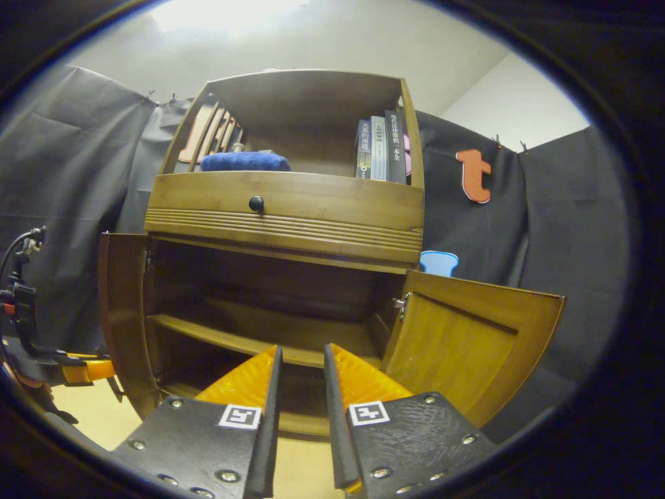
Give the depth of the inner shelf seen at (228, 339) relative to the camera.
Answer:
37.9 cm
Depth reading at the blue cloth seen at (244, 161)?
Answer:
37.8 cm
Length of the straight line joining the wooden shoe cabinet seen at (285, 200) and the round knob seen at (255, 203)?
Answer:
4.8 cm
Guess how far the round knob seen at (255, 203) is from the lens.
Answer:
33.0 cm
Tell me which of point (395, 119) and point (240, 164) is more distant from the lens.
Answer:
point (395, 119)
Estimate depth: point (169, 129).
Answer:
63.3 cm
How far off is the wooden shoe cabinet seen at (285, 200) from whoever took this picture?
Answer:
34.9 cm
